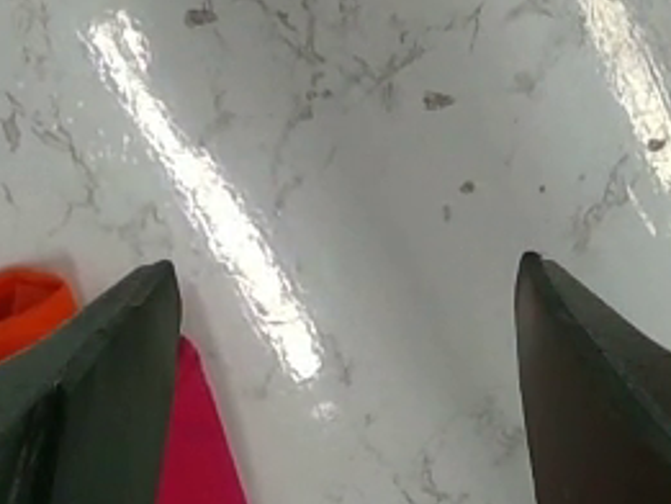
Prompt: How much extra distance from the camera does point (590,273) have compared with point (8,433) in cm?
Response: About 28.7 cm

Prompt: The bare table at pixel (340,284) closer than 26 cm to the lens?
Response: Nope

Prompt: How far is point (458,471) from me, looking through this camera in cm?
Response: About 39.7 cm

